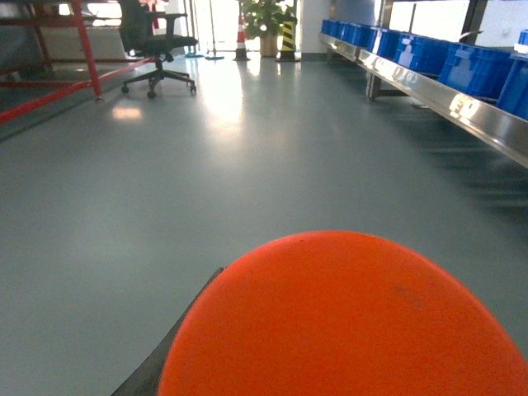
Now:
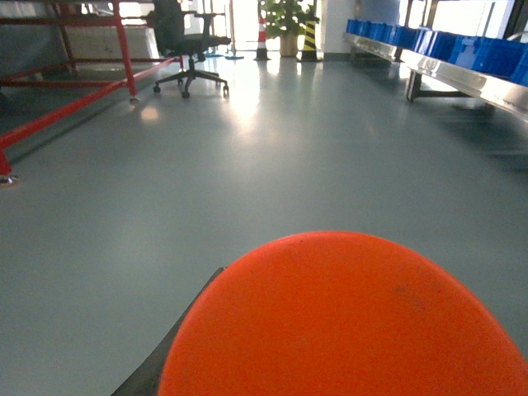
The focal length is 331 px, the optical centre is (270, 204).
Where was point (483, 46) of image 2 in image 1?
[417, 45]
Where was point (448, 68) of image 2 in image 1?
[392, 68]
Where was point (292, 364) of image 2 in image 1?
on the gripper
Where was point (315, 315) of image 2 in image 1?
on the gripper
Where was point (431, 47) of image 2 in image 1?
[381, 47]
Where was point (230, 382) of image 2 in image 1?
on the gripper
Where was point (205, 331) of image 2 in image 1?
on the gripper
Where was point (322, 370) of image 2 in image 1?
on the gripper
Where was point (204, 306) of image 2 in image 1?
on the gripper
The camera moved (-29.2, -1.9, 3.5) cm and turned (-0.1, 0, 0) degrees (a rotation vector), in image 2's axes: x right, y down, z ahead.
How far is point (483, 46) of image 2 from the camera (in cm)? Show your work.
In image 1: (417, 45)
Lens distortion: small
With the camera's turn undone = (417, 45) rotated by (0.1, 0, 0) degrees = (417, 44)
Parallax in x = 417 - 483 = -66 px
Pixels from centre = 417 - 270 = 147 px
Depth = (focal length × move right - pixels from centre × move ahead) / parallax = (331 × (-29.2) - 147 × 3.5) / (-66) = (-9665.2 - 514.5) / (-66) = -10179.7 / (-66) = 154.2 cm
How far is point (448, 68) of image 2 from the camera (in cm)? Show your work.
In image 1: (392, 68)
Lens distortion: small
With the camera's turn undone = (392, 68) rotated by (0.1, 0, 0) degrees = (392, 67)
Parallax in x = 392 - 448 = -56 px
Pixels from centre = 392 - 270 = 122 px
Depth = (focal length × move right - pixels from centre × move ahead) / parallax = (331 × (-29.2) - 122 × 3.5) / (-56) = (-9665.2 - 427) / (-56) = -10092.2 / (-56) = 180.2 cm
